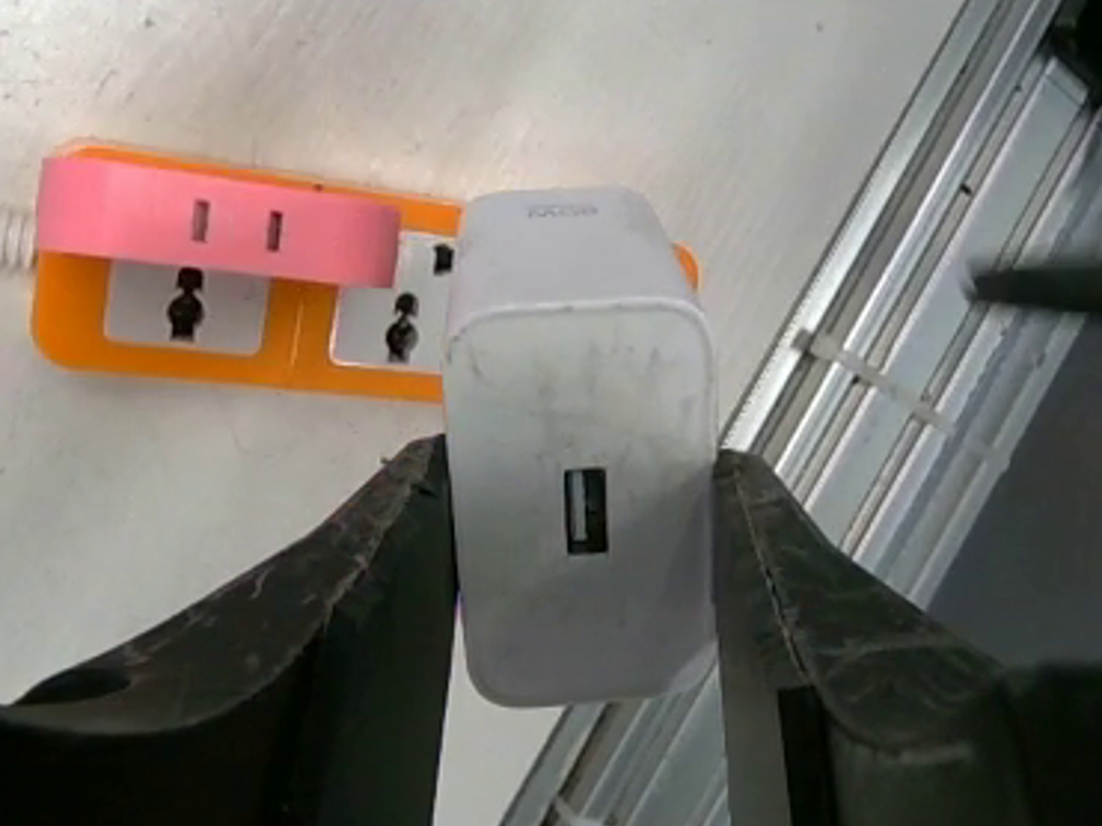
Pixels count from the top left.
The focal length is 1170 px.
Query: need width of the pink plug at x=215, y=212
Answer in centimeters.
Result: 1.8
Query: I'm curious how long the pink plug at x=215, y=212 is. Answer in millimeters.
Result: 64
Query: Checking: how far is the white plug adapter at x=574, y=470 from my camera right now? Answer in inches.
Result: 5.4
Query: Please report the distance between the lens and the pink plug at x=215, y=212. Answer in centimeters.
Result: 20.5
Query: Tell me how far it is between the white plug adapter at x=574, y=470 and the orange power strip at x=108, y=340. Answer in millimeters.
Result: 158
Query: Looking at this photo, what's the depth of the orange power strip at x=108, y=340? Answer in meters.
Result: 0.253
